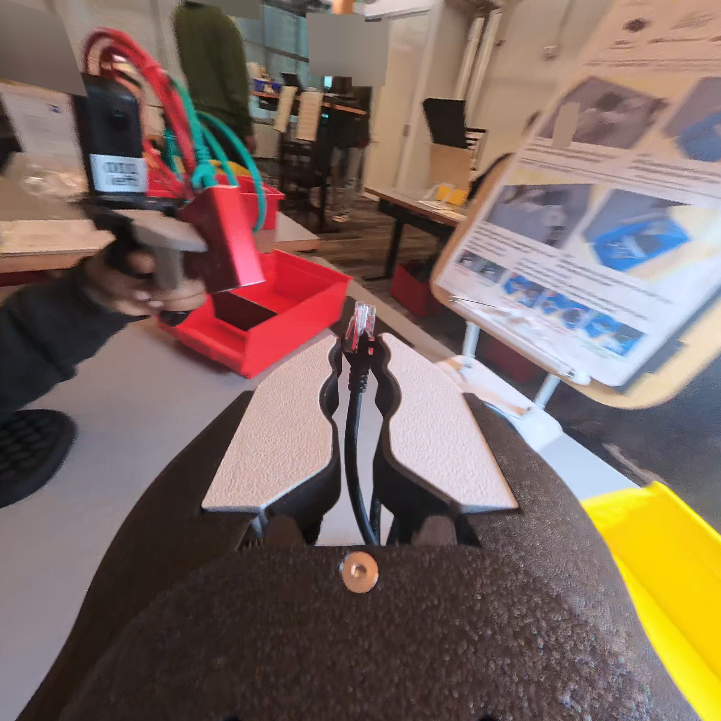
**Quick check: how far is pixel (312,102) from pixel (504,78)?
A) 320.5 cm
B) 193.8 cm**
A

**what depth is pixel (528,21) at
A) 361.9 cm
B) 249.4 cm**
A

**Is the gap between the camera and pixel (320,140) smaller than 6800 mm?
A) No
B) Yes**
B

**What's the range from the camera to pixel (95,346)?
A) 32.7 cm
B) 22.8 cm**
A

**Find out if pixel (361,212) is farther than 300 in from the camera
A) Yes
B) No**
B

